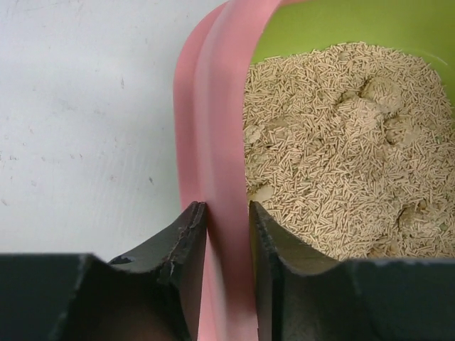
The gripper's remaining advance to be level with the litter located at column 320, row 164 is 0.073 metres.
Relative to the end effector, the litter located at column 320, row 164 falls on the right.
